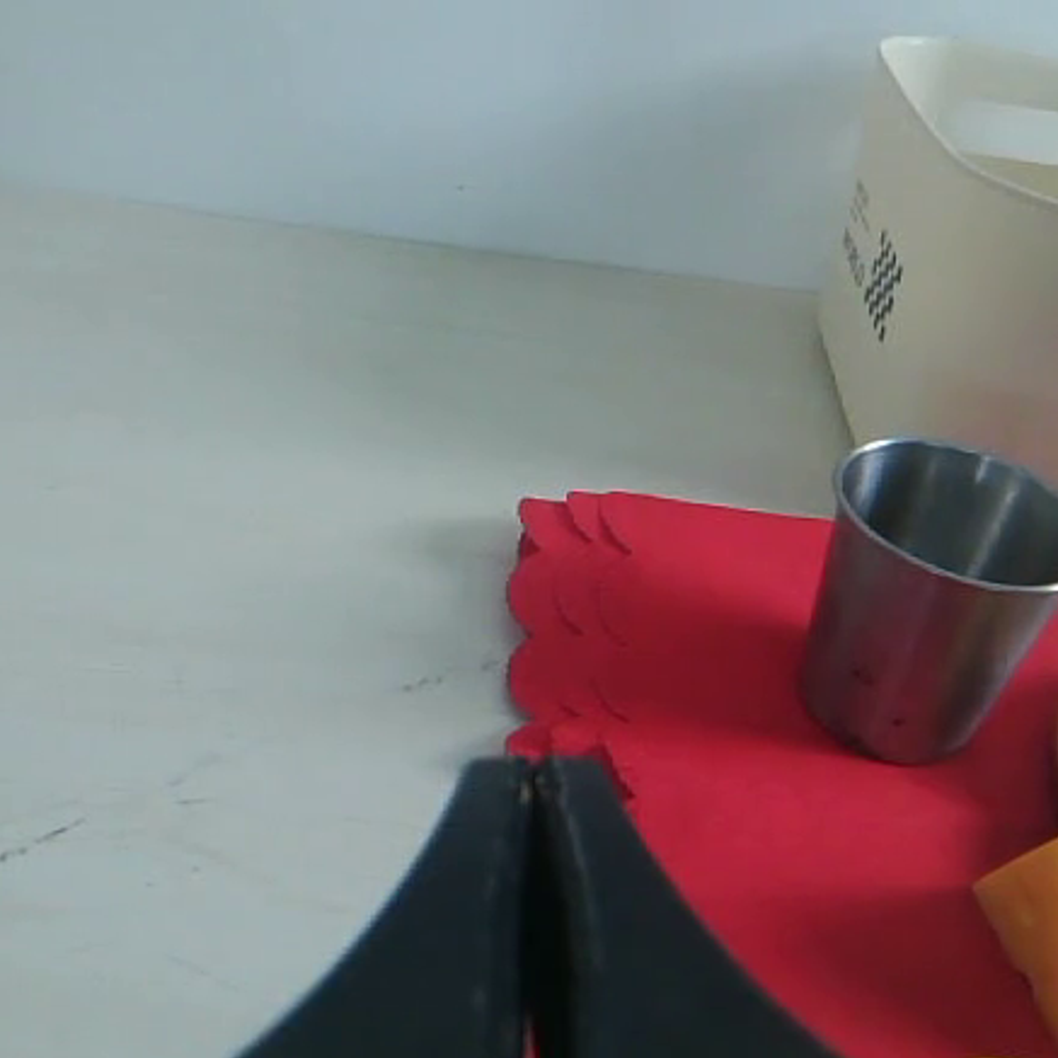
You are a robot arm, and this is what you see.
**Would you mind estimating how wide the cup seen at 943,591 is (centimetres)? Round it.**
I'd estimate 6 centimetres.

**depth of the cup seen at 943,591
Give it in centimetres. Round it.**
The cup seen at 943,591 sits about 32 centimetres away.

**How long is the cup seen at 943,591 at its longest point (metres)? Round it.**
Estimated 0.10 metres.

